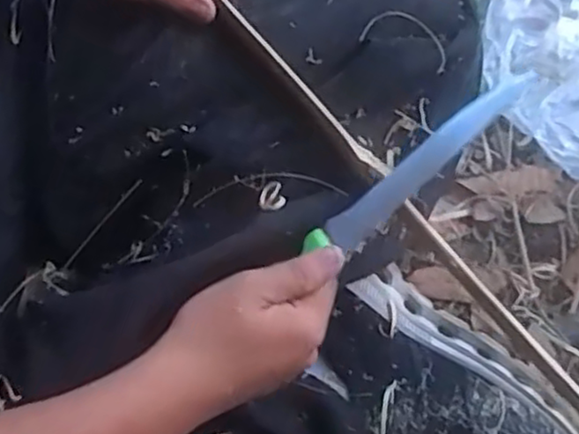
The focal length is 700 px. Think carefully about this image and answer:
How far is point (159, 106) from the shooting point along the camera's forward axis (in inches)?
17.09

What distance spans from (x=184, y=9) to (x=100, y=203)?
0.14 metres

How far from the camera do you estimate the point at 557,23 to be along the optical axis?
21.90 inches

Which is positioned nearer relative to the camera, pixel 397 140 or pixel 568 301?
pixel 397 140

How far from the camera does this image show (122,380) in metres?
0.35

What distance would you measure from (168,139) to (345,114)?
11.1 cm

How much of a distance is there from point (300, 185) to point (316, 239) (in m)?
0.04

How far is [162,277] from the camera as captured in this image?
1.298 ft

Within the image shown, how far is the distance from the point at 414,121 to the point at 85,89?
0.20 m

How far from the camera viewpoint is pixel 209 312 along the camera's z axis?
36.9 cm

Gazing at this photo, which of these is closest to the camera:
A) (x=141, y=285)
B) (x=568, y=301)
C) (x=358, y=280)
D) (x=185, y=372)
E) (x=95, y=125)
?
(x=185, y=372)

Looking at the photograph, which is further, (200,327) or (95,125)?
(95,125)

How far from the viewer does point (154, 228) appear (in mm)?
450

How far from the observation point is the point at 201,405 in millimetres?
366

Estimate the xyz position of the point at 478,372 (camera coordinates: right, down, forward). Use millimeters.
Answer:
(124, 102, 453)

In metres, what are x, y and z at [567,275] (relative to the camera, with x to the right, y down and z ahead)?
(0.225, 0.047, 0.559)

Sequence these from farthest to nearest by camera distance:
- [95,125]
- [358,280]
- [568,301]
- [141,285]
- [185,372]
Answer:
[568,301], [358,280], [95,125], [141,285], [185,372]

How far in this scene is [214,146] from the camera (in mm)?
423

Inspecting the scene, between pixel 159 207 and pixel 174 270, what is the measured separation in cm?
7.5

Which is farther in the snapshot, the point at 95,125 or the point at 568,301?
the point at 568,301

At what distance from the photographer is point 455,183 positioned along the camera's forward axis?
578mm

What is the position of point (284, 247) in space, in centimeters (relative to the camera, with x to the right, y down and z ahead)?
(-0.3, 1.8, 40.4)

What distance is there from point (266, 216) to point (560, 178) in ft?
0.99
